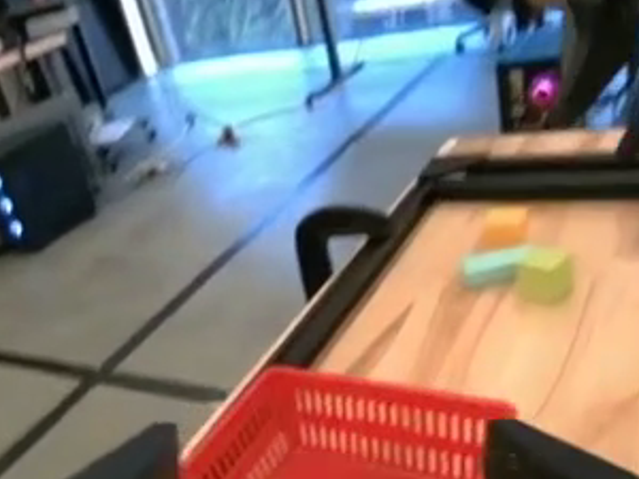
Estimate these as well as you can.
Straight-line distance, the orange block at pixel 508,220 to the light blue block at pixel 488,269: 2.5 inches.
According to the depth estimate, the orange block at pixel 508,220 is 23.1 inches from the camera.
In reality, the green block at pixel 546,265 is 1.5 inches wide.
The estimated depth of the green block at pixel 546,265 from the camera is 20.1 inches.
